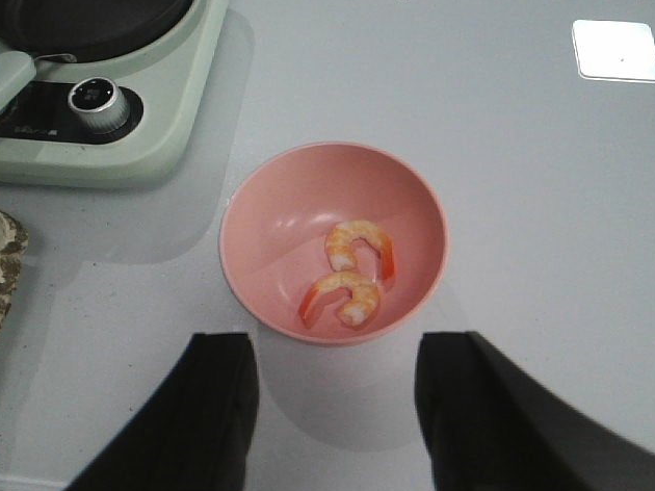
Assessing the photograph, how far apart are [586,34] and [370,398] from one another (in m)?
0.38

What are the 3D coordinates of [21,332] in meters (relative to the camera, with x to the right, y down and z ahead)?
(-0.201, 0.057, 0.340)

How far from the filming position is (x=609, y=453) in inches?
2.92

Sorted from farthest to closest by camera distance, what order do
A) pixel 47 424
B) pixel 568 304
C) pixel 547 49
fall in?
pixel 547 49
pixel 568 304
pixel 47 424

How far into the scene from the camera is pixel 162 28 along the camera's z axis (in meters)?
0.38

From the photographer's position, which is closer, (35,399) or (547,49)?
(35,399)

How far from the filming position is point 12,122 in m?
0.34

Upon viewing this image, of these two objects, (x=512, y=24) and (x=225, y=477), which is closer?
(x=225, y=477)

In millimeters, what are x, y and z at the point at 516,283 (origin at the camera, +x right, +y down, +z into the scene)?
(127, 26, 349)

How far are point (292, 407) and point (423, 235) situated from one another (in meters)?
0.13

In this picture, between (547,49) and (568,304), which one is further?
(547,49)

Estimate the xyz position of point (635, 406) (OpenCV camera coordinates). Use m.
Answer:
(0.183, 0.095, 0.311)

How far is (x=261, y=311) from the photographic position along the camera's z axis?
29.8 cm

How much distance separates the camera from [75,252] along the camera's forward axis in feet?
1.20

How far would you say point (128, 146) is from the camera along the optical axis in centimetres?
33.6

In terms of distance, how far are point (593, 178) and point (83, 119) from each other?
14.24 inches

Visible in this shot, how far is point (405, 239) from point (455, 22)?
0.25m

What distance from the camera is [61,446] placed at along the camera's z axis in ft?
1.01

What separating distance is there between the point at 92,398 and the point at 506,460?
301mm

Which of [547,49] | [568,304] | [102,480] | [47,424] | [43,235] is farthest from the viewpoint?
[547,49]

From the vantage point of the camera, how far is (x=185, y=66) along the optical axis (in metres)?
0.37

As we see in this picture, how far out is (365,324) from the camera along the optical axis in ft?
1.05

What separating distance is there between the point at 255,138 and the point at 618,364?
0.30 m
